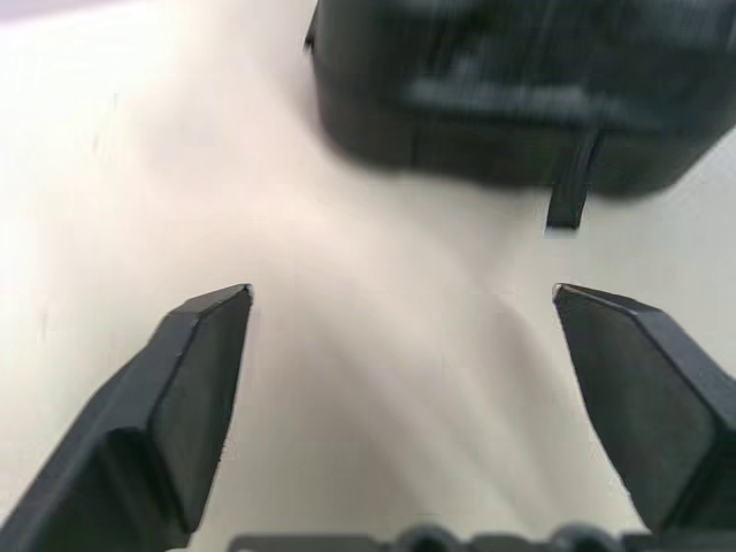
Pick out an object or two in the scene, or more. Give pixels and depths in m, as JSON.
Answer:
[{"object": "black tool case", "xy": [505, 105], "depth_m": 0.124}]

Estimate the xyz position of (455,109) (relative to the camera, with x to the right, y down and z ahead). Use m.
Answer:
(0.024, -0.047, 0.125)

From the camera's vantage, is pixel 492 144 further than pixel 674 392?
Yes

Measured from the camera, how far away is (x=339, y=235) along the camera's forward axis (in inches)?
5.22

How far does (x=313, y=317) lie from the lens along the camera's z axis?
0.12 metres

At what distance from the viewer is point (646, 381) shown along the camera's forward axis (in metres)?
0.07

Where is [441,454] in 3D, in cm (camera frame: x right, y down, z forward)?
(1.7, 4.0, 10.3)

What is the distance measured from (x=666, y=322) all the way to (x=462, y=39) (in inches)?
3.24

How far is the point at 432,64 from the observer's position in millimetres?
119

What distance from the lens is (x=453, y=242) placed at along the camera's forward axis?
13.3 cm

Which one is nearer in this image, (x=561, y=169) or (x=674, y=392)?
(x=674, y=392)

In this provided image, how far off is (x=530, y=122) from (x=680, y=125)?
0.139 ft

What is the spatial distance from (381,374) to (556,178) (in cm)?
8.1

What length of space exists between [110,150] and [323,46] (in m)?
0.08

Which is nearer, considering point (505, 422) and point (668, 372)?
point (668, 372)

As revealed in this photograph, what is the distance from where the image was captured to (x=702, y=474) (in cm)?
6.1

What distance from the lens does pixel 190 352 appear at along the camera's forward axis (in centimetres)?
6.9

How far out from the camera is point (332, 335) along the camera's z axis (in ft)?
0.38
